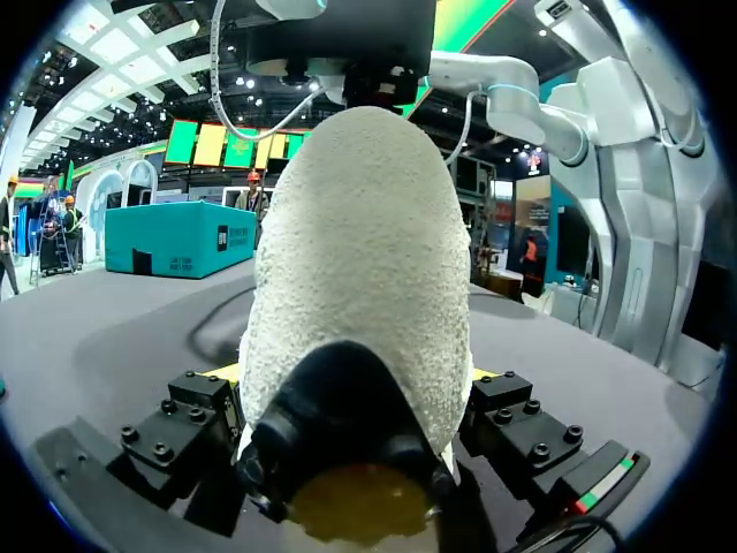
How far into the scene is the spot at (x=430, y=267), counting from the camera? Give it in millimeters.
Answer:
roughly 62 millimeters
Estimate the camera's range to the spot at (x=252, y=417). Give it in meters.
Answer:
roughly 0.056 meters
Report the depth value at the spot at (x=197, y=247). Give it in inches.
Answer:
roughly 14.3 inches
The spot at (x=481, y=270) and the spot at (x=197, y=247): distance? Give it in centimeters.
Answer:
roughly 305.0 centimeters
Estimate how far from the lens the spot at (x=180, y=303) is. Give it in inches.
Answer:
roughly 9.7 inches
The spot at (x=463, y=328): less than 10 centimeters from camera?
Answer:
yes
